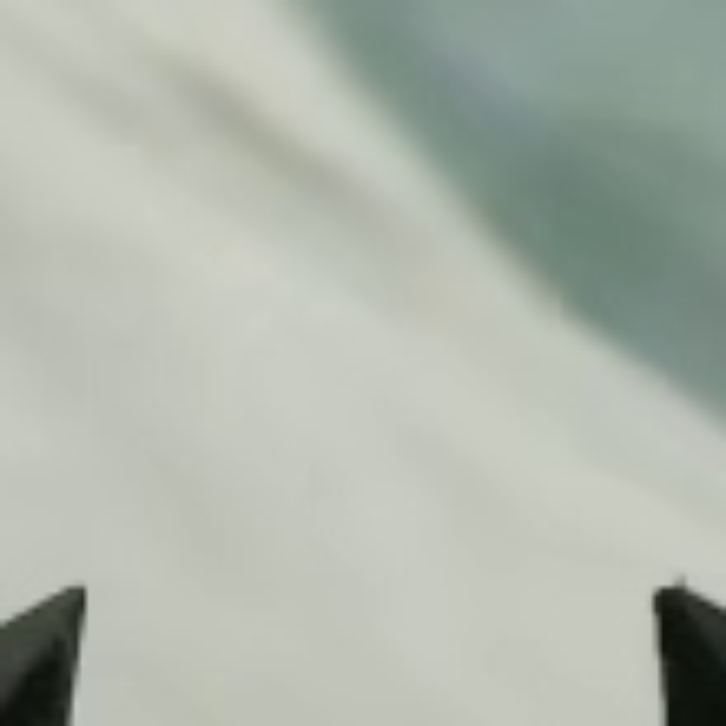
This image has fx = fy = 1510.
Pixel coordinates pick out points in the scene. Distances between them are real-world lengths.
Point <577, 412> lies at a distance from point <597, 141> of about 5.3 cm.
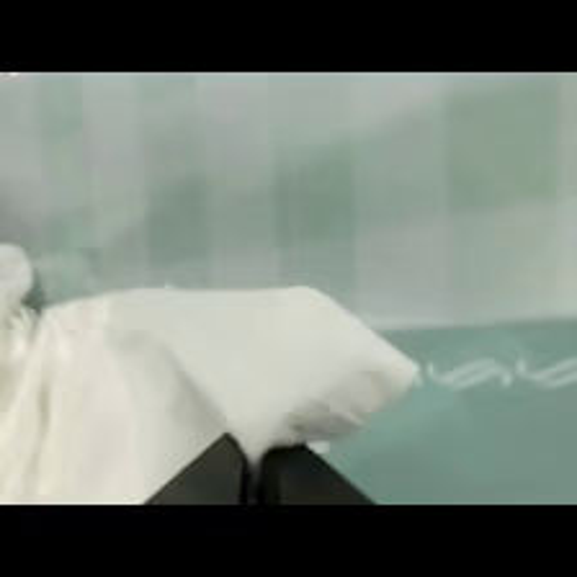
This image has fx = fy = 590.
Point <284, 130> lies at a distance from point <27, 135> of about 18.0 cm.
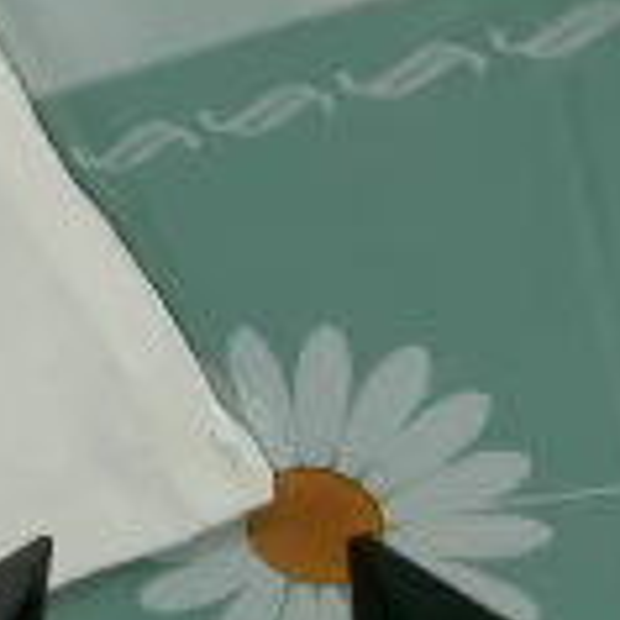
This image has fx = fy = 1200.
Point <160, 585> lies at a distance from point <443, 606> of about 20.0 cm.
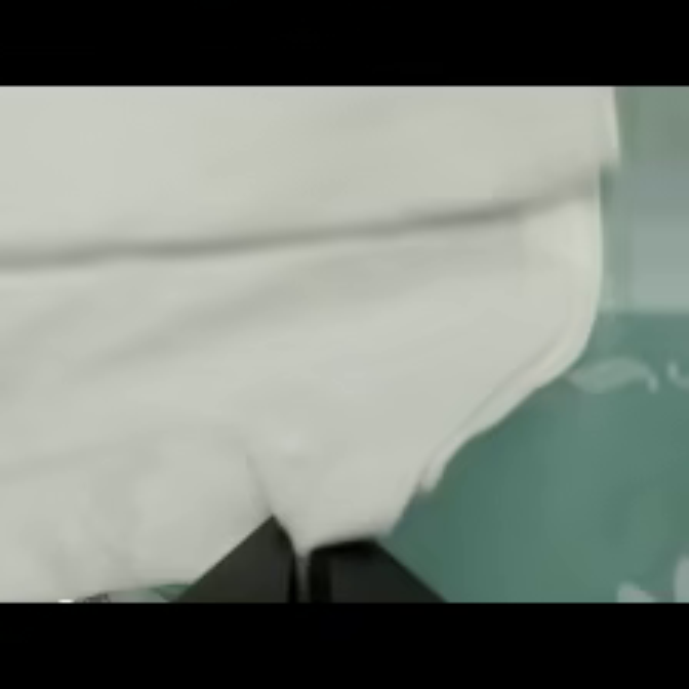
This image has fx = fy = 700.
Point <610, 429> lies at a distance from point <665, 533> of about 3.8 cm.
